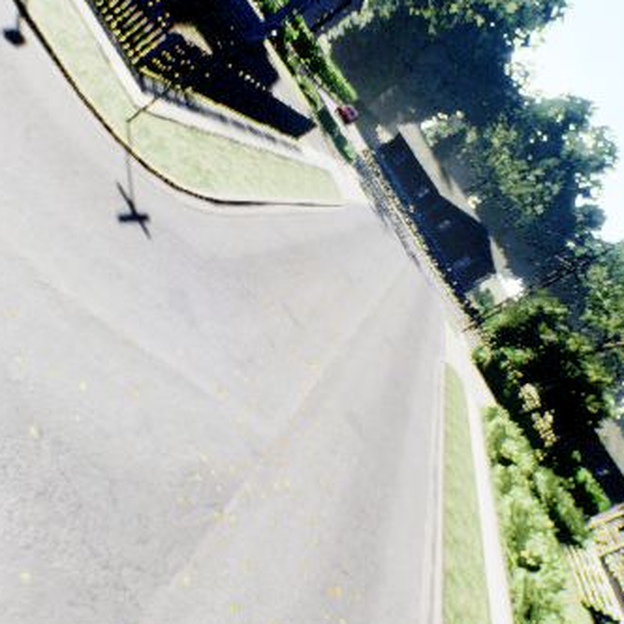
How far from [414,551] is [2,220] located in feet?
32.1

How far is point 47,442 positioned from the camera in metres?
5.44

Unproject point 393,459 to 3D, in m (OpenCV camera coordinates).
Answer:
(1.86, 3.32, 14.32)

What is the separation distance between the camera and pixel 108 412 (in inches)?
250

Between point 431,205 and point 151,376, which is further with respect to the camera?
point 431,205

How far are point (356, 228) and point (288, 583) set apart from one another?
22.7 meters

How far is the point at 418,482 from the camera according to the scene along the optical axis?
15104 mm

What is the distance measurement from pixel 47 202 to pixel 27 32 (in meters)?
3.95

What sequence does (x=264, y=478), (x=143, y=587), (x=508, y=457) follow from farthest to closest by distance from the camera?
(x=508, y=457) > (x=264, y=478) > (x=143, y=587)

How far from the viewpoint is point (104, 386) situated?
21.3 feet

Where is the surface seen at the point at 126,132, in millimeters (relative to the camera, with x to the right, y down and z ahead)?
(-3317, -3234, 10379)

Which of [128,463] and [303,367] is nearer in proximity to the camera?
[128,463]

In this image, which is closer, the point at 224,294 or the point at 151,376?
the point at 151,376

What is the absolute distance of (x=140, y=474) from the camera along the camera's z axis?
6.31 meters

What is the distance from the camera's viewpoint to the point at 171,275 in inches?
364

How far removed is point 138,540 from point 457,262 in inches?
2816

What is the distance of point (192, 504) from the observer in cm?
684

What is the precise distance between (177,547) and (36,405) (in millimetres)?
2054

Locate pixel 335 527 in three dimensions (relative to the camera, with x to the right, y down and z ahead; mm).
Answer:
(347, 3298, 9742)

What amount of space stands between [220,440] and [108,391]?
78.8 inches

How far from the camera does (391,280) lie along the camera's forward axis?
97.4 ft

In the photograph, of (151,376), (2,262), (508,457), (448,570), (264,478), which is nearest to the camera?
(2,262)

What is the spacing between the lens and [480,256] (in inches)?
2701
